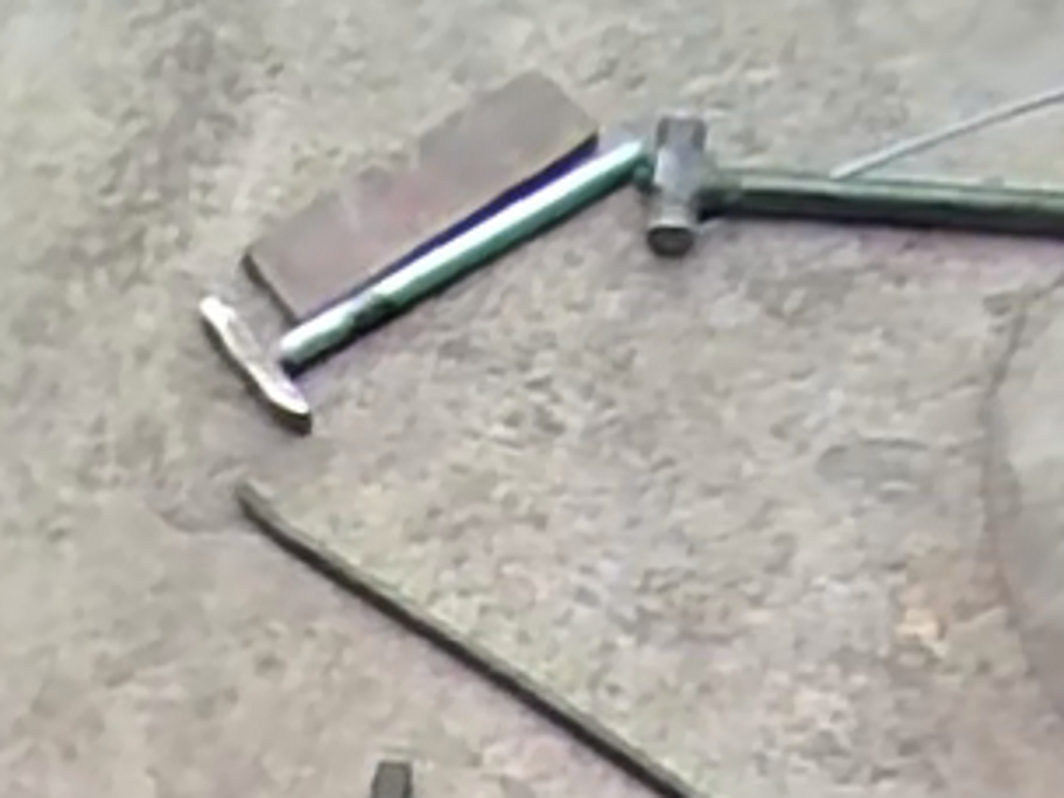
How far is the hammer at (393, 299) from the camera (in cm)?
167.3
